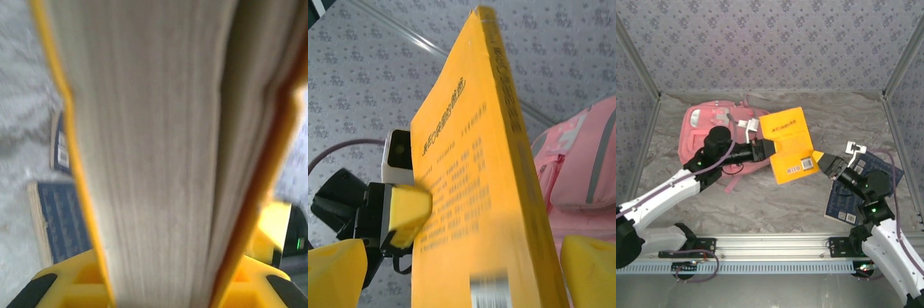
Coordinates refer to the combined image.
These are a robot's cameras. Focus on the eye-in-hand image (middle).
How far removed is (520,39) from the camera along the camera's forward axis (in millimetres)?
722

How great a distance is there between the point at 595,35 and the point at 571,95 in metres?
0.238

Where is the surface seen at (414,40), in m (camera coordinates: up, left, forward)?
(0.425, 0.178, 0.929)

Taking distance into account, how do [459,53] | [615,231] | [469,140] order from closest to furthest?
[469,140] < [459,53] < [615,231]

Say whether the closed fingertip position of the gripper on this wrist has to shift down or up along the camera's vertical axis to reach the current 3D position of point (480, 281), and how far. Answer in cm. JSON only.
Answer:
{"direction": "down", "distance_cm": 2.9}

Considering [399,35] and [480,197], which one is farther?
[399,35]

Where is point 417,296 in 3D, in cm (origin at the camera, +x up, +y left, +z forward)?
(-11.0, 3.4, 19.2)

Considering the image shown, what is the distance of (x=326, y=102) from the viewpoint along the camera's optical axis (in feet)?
2.700

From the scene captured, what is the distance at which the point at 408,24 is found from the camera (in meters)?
0.909

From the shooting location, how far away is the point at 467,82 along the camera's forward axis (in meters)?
0.161

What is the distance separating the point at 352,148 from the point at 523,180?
79.7 cm

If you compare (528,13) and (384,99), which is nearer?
(528,13)

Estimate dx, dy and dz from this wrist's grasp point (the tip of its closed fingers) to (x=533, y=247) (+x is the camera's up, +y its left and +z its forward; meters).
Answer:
(-0.001, -0.027, 0.004)

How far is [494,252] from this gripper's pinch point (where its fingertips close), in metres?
0.031

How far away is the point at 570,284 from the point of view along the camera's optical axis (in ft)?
0.287

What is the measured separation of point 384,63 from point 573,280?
0.945 meters

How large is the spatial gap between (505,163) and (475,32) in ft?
0.302

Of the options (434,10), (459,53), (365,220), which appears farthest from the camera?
(434,10)

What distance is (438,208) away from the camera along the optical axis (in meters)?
0.178

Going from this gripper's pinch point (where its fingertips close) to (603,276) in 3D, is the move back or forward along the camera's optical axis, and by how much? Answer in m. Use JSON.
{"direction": "back", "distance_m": 0.026}

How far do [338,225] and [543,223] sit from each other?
0.937 ft

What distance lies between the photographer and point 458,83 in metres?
0.175

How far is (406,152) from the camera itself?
265 mm

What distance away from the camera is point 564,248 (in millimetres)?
91

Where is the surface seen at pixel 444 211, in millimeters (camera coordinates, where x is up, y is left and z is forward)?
(-39, 11, 169)

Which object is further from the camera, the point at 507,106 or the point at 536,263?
the point at 507,106
